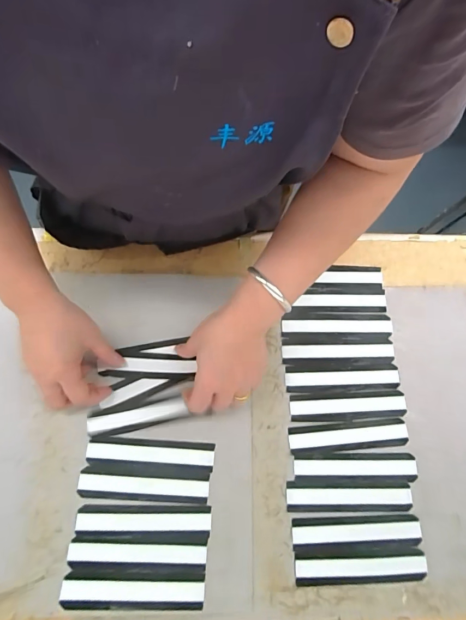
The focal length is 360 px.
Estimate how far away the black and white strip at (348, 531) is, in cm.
39.4
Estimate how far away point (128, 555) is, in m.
0.369
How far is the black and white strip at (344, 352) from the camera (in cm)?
45.1
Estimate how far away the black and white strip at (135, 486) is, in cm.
39.8
